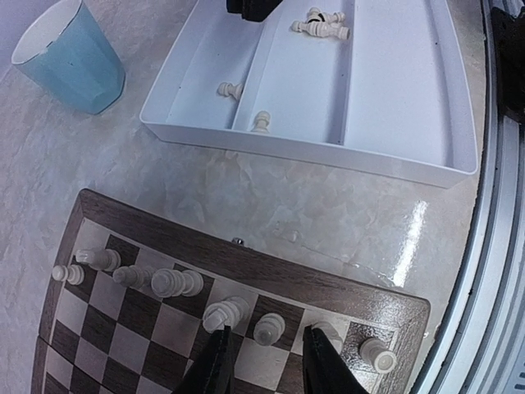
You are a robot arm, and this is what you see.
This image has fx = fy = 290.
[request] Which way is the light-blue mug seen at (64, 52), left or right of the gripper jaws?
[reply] left
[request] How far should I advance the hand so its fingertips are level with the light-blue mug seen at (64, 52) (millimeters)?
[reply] 149
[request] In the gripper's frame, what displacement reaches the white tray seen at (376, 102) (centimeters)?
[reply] right 9.8; up 6.0; forward 18.1
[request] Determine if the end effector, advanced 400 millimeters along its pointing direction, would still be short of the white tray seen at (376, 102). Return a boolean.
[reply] False
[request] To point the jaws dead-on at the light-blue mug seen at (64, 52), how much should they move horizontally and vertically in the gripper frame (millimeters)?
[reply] left 162; up 115
